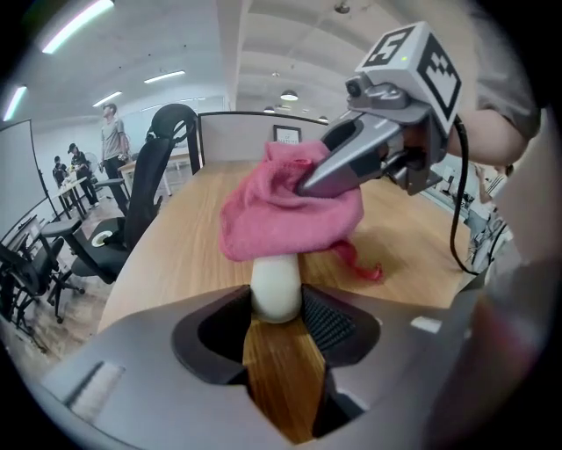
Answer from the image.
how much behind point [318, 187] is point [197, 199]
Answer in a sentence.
Point [197, 199] sits 136mm further back.
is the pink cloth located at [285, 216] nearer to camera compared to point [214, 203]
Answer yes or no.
yes
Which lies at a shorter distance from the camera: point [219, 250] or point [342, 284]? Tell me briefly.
Closer: point [342, 284]
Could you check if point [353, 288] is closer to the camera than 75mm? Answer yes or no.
no
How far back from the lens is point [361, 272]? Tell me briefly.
Around 136mm.
